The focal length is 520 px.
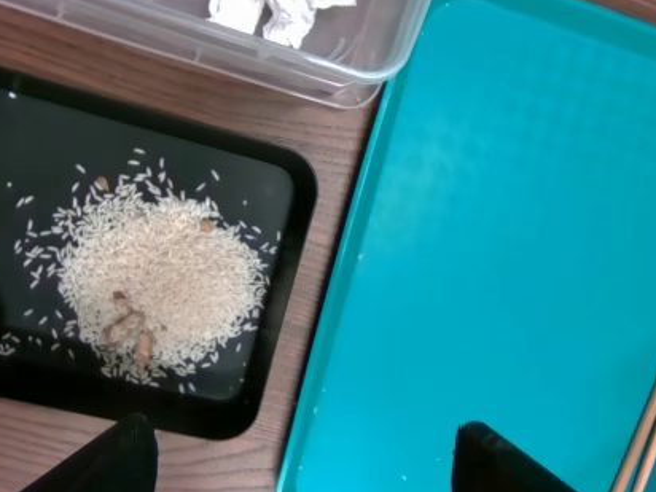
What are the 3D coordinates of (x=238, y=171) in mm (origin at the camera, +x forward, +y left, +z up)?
(336, 59, 48)

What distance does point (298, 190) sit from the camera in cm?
34.2

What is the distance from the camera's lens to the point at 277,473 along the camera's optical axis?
36.8 cm

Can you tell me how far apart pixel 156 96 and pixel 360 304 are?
7.59 inches

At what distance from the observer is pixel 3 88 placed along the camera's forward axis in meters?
0.308

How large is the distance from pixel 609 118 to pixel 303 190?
22.5 centimetres

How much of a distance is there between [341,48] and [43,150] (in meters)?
0.198

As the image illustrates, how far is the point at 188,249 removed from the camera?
33.5 centimetres

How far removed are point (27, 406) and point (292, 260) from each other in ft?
0.666

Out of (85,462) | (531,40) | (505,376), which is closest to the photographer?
(85,462)

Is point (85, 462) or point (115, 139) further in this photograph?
point (115, 139)

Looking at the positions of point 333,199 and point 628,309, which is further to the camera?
point 628,309

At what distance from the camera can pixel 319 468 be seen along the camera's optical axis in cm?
37.2

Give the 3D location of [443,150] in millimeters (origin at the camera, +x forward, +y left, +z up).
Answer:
(359, -79, 65)

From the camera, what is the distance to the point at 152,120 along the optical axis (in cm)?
32.2

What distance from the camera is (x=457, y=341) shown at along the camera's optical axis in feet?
1.237

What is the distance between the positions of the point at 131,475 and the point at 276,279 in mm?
268

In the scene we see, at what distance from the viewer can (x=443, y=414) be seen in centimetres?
38.2

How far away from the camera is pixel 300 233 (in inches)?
13.48

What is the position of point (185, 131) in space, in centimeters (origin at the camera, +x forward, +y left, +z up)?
(32.6, 9.1, 7.2)

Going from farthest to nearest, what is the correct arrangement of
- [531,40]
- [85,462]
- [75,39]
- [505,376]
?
[505,376] > [531,40] > [75,39] > [85,462]

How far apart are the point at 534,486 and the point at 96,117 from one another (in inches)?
12.73
